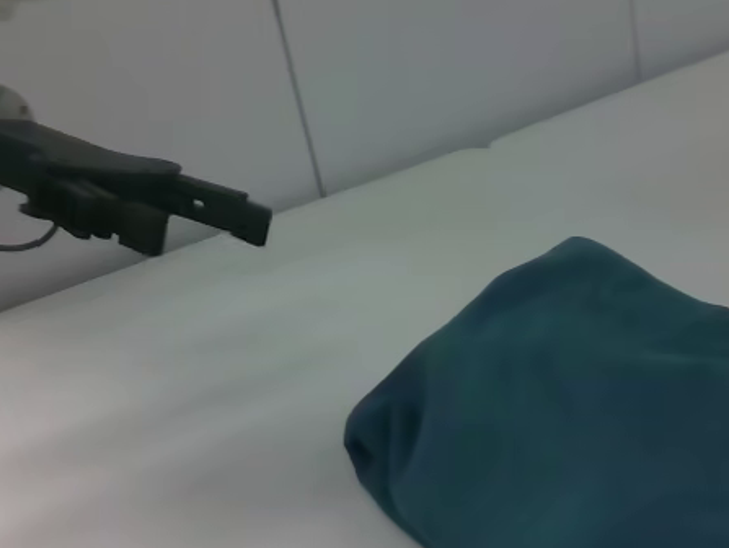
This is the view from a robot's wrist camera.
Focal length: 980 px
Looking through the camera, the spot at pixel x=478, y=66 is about 1010 mm away.
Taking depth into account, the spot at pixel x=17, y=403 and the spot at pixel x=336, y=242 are 289 mm apart.
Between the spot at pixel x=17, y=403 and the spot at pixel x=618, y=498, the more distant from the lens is the spot at pixel x=17, y=403.
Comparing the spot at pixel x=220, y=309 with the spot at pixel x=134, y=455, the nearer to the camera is the spot at pixel x=134, y=455.
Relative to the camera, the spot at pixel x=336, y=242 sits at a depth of 845 mm.
